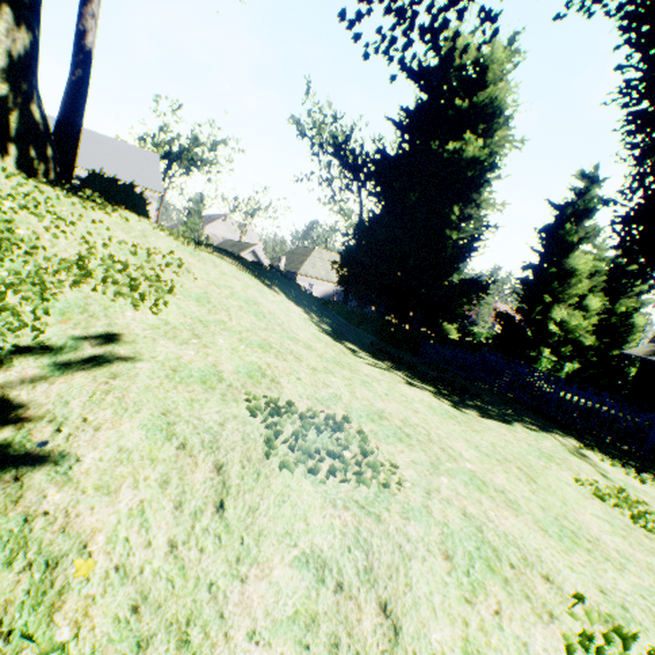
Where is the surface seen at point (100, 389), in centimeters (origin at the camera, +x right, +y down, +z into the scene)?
(-193, 53, 353)

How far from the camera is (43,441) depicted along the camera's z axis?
8.83 feet

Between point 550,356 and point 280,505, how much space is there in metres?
36.1

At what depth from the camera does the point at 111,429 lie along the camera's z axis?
2994 millimetres

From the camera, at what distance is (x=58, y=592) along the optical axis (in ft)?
6.53

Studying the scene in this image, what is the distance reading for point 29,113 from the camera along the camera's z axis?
885cm

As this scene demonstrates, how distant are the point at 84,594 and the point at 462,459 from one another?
390cm

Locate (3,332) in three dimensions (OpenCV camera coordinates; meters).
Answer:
(-3.09, 0.05, 3.94)

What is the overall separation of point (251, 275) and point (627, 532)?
8.62 metres

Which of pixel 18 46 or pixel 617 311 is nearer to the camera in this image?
pixel 18 46

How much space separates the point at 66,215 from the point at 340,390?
18.8ft

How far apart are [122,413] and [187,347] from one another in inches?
73.2

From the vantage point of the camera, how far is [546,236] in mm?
35464

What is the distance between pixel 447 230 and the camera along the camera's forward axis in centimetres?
3462

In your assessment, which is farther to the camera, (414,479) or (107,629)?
(414,479)

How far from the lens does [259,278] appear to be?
1105 centimetres

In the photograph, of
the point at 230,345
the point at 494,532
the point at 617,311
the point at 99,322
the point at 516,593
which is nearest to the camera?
the point at 516,593

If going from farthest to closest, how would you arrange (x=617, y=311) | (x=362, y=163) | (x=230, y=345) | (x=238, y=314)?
(x=617, y=311), (x=362, y=163), (x=238, y=314), (x=230, y=345)

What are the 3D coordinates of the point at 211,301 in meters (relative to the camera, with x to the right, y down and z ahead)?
(-1.97, -0.42, 7.26)

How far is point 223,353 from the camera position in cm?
523

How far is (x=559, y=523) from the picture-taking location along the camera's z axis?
4.29m

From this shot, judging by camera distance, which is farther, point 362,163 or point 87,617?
point 362,163

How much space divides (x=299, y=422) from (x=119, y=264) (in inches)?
172
